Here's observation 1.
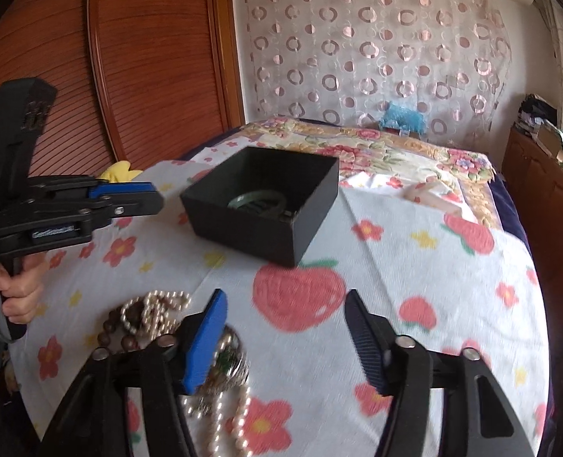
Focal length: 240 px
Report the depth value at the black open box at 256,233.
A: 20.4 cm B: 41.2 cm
A
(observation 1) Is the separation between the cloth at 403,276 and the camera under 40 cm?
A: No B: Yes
B
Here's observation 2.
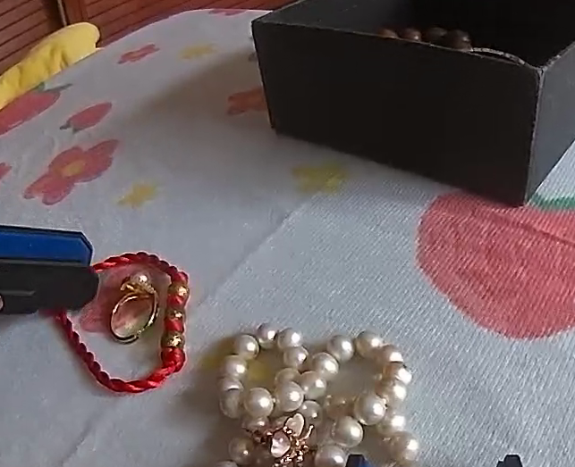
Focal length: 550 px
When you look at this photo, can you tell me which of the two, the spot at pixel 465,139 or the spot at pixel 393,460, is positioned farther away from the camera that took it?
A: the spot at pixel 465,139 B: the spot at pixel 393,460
A
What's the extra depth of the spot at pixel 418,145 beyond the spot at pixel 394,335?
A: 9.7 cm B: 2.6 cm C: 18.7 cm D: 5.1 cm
D
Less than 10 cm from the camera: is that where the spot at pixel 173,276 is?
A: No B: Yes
A
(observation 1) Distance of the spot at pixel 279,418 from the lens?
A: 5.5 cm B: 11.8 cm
B
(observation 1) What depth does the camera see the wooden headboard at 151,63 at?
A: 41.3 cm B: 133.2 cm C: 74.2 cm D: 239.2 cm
C
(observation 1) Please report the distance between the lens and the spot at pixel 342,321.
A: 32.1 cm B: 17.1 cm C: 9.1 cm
B
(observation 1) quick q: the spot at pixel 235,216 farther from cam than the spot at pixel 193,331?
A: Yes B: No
A
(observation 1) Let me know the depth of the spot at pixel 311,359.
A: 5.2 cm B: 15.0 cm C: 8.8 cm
B
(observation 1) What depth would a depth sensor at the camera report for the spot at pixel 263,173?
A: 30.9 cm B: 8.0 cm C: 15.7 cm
A
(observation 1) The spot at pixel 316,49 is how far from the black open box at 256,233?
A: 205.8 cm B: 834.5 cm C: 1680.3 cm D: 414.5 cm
A
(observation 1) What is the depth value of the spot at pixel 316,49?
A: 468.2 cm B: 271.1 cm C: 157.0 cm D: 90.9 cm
C
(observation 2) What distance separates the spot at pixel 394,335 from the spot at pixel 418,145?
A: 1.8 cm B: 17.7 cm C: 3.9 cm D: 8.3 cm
D
